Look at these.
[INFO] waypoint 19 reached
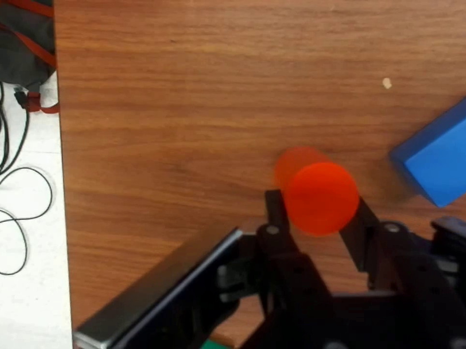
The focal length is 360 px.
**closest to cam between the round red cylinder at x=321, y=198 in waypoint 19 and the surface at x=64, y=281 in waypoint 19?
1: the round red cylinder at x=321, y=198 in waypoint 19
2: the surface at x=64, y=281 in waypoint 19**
1: the round red cylinder at x=321, y=198 in waypoint 19

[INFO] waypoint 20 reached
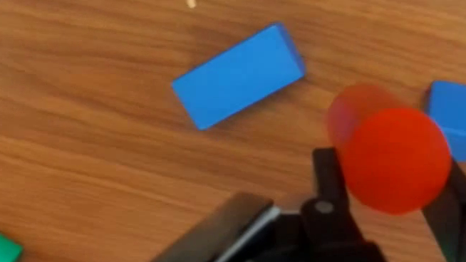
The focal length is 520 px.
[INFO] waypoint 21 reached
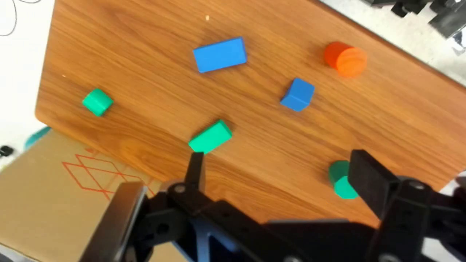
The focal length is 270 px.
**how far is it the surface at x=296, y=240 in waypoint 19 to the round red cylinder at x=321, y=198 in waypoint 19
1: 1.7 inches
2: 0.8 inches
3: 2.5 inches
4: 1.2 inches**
3: 2.5 inches

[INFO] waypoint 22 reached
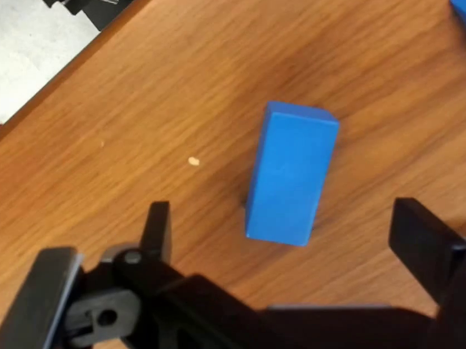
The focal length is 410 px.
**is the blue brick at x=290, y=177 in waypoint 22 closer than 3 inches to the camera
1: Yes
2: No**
2: No

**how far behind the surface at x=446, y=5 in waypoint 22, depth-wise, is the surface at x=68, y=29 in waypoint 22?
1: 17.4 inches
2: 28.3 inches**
2: 28.3 inches

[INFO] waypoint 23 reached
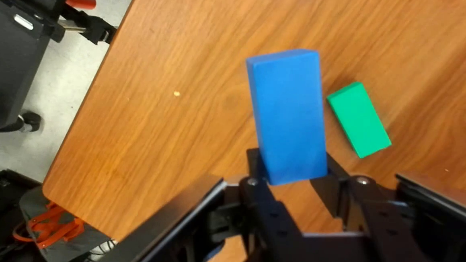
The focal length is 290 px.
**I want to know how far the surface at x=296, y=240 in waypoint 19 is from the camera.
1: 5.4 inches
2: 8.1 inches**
2: 8.1 inches

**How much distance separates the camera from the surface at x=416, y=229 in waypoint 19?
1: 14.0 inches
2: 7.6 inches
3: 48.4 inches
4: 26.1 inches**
2: 7.6 inches

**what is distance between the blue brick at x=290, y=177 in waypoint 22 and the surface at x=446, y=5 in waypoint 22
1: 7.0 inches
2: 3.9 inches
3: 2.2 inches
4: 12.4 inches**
2: 3.9 inches

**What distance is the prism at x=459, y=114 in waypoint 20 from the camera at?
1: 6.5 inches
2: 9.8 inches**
2: 9.8 inches

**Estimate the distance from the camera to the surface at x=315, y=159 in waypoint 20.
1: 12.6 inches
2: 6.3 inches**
2: 6.3 inches

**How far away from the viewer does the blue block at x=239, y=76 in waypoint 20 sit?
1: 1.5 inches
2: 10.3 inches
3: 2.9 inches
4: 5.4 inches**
2: 10.3 inches

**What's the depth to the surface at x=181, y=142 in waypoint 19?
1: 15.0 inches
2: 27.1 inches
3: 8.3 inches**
3: 8.3 inches

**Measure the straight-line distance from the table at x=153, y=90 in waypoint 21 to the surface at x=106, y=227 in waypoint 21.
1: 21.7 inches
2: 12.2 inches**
2: 12.2 inches

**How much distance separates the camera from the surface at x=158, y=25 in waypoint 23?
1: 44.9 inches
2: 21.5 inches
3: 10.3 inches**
3: 10.3 inches

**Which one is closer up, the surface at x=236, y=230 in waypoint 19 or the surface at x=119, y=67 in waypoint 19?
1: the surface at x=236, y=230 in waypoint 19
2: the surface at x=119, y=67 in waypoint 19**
1: the surface at x=236, y=230 in waypoint 19

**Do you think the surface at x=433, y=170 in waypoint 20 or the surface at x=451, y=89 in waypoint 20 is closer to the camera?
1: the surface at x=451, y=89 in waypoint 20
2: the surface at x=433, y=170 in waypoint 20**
2: the surface at x=433, y=170 in waypoint 20

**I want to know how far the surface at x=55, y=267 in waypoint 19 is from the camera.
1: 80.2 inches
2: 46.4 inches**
2: 46.4 inches

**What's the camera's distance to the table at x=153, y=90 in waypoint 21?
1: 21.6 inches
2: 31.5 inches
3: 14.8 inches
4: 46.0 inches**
3: 14.8 inches

